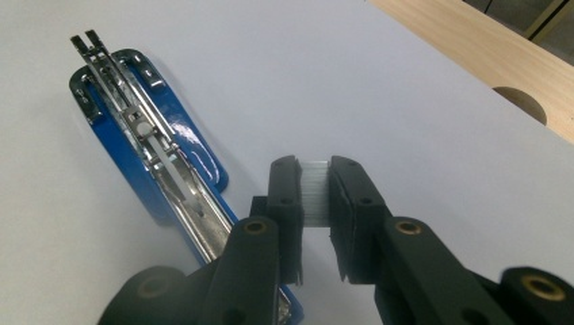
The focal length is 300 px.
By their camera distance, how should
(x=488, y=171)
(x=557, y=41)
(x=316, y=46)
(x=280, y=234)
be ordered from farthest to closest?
(x=557, y=41) > (x=316, y=46) > (x=488, y=171) > (x=280, y=234)

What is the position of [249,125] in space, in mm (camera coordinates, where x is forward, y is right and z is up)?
(203, -25, 25)

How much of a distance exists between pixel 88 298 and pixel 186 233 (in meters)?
0.071

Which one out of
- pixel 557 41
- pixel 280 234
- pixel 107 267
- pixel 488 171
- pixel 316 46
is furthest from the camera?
pixel 557 41

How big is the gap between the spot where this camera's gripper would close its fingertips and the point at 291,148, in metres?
0.084

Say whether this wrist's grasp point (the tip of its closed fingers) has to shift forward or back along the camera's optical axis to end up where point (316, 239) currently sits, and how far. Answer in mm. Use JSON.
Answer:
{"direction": "forward", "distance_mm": 57}

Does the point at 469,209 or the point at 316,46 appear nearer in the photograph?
the point at 469,209

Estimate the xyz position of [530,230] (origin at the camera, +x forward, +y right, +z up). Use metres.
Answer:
(0.172, 0.143, -0.041)

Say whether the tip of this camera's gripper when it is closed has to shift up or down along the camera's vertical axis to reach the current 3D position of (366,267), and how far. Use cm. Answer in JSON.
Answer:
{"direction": "down", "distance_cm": 2.1}

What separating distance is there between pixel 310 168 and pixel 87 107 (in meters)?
0.165

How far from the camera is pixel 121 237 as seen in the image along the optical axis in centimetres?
16.9

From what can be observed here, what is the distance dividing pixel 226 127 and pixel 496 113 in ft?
0.628

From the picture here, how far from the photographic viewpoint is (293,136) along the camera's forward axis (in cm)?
19.9

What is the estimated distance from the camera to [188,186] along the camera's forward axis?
0.486 ft

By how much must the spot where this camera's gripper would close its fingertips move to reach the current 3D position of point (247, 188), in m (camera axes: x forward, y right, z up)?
(0.070, -0.033, -0.010)

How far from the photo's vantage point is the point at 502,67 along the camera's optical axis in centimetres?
25.8

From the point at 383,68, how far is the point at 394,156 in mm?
76

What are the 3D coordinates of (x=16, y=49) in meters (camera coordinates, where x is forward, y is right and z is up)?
(0.232, -0.213, 0.089)

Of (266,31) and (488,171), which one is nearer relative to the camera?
(488,171)

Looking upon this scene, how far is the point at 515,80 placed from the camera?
9.88 inches

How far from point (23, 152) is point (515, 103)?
1.203 ft

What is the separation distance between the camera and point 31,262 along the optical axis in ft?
0.533

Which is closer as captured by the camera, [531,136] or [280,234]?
[280,234]

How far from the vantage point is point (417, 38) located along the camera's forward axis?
24.0cm

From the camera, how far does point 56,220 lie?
6.80 inches

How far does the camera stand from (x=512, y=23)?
1.255 m

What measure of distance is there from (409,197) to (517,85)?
164 mm
